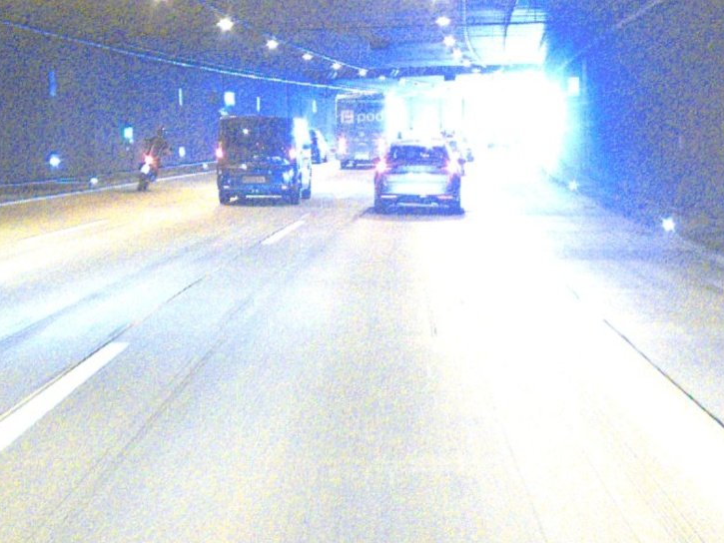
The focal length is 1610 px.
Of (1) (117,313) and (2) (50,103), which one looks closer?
(1) (117,313)

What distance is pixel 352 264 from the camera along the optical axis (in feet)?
66.0

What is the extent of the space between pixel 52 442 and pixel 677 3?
24.5 metres

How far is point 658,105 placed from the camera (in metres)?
34.4

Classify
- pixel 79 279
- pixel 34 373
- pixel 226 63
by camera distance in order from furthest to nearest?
pixel 226 63
pixel 79 279
pixel 34 373

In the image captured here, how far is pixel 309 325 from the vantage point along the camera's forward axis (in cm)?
1347

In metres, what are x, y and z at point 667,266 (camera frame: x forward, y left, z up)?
(19.67, -3.74, 0.06)

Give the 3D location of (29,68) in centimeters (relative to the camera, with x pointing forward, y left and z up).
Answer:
(4476, 921, 538)

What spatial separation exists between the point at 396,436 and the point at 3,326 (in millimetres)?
5832

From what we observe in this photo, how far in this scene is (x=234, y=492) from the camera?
709cm

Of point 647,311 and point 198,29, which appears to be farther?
point 198,29

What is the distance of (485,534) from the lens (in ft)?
20.9

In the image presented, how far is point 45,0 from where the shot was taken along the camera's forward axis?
1608 inches

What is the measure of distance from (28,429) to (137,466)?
1227mm

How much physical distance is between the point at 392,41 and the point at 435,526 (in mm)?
59100

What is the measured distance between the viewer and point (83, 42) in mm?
50133

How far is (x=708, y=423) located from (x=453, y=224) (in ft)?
65.8

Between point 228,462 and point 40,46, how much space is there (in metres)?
39.8

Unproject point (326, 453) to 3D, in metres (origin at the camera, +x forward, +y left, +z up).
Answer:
(8.03, 0.17, -0.85)

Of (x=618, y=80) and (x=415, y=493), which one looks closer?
(x=415, y=493)

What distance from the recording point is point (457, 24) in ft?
174

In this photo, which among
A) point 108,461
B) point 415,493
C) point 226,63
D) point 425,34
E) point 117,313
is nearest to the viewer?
point 415,493

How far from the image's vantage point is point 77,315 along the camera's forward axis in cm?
1400
